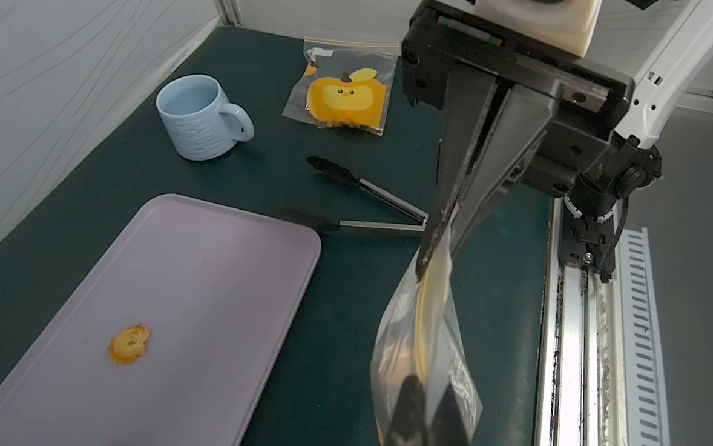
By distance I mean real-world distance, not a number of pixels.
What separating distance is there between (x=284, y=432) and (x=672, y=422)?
40.4cm

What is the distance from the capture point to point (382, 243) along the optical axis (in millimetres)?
559

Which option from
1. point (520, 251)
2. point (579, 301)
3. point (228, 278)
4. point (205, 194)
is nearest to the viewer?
point (579, 301)

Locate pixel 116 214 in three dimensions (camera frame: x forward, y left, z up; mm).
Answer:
(642, 329, 17)

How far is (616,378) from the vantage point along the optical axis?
0.435 meters

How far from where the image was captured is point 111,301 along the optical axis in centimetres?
56.9

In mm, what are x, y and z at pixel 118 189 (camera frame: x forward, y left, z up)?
(668, 342, 52)

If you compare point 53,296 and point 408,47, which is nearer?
point 408,47

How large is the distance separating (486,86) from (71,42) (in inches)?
28.20

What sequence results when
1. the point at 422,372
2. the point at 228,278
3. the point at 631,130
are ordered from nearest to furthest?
the point at 422,372
the point at 631,130
the point at 228,278

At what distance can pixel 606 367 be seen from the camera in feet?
1.450

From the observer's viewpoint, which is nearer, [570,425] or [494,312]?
[570,425]

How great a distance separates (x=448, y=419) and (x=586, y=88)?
132mm

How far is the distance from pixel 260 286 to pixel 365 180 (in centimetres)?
19.0

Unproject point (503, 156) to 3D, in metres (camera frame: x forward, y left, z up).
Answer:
(0.151, -0.058, 0.025)

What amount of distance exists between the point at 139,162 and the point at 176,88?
0.416ft

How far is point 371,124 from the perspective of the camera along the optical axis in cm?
65.3

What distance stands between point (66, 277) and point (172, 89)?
0.888 ft

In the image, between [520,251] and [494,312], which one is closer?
[494,312]

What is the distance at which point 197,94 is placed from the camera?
26.01 inches

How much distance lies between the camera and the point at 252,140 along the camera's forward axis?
69.0cm

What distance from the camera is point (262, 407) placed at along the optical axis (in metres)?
0.479

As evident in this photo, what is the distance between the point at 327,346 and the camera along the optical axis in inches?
19.67
